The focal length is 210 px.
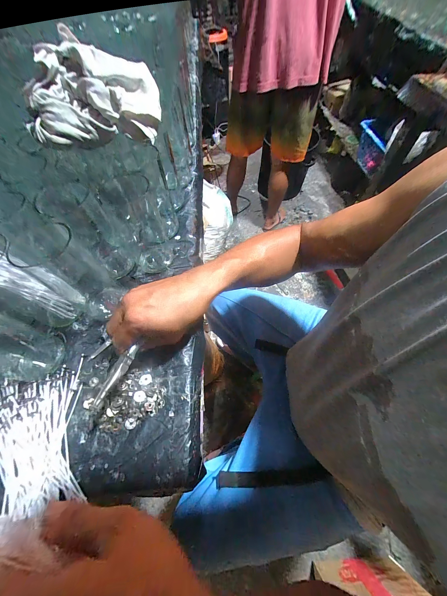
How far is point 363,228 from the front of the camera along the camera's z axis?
0.275 meters

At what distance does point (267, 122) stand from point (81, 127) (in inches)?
39.70

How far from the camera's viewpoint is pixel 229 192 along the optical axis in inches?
53.97

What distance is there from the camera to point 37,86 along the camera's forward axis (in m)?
0.321

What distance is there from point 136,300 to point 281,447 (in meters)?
0.409

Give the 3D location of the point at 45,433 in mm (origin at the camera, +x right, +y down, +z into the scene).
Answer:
(-217, 166, 250)

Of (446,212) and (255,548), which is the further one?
(255,548)

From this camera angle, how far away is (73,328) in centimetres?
33.6

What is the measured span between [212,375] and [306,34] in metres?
1.331

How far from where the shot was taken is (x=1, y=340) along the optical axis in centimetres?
31.4

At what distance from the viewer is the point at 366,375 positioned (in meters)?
0.221

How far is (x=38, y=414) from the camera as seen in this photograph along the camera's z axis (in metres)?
0.257

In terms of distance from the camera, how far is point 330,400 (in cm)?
27.2

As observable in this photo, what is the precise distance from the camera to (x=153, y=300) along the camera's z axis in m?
0.239

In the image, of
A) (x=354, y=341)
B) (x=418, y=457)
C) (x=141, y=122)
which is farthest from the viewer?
(x=141, y=122)

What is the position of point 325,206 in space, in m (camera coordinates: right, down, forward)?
(0.756, -0.677, 1.567)

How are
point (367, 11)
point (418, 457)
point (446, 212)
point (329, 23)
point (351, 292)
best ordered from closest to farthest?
1. point (418, 457)
2. point (446, 212)
3. point (351, 292)
4. point (329, 23)
5. point (367, 11)

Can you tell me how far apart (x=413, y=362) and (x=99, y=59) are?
582 millimetres

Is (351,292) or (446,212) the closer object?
(446,212)

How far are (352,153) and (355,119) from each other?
241 mm

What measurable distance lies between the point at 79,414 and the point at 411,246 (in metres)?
0.436

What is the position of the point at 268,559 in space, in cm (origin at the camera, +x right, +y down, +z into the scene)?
(8.2, 47.9, 36.5)

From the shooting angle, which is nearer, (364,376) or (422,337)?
(422,337)
